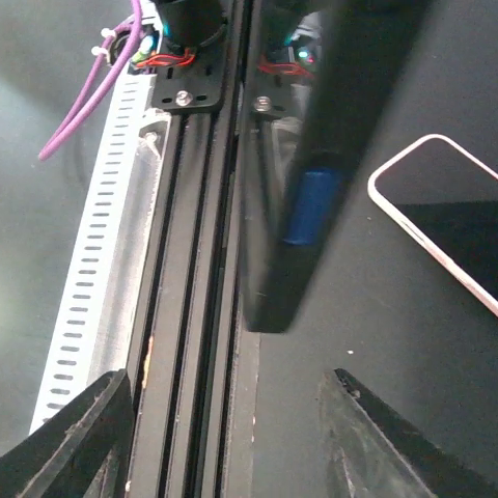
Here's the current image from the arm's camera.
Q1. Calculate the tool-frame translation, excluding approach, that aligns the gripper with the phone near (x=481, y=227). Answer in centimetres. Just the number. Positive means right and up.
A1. (+18.2, -3.8)

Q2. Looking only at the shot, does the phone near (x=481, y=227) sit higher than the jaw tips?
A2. yes

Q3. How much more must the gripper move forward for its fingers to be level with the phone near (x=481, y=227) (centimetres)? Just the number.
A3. 19.4

